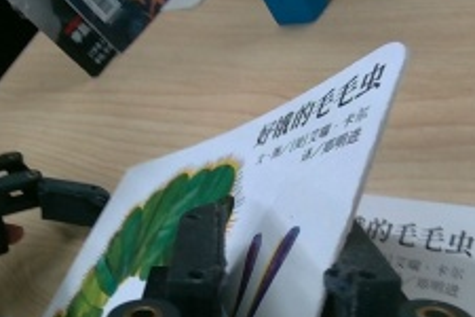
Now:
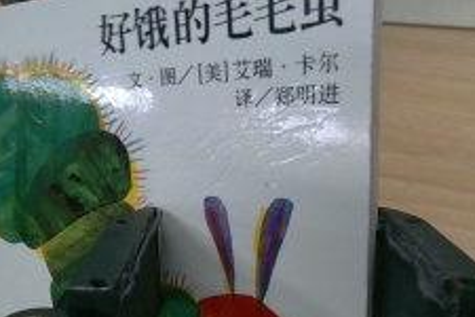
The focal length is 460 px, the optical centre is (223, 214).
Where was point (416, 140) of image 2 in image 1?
[444, 83]
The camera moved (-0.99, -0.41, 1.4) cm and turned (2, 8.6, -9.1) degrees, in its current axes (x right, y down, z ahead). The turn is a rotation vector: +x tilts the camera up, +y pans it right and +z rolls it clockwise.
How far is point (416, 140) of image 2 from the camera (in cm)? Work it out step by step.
In image 1: (444, 83)
Lens distortion: small
Without the rotation = (444, 83) rotated by (-2, -8.6, 9.1) degrees = (378, 136)
Shift in x = 378 - 416 = -38 px
Pixels from centre = 378 - 223 = 155 px
Depth = (focal length · move right - pixels from centre · move ahead) / shift = (460 · (-0.99) - 155 · 1.4) / (-38) = (-455.4 - 217) / (-38) = -672.4 / (-38) = 17.7 cm
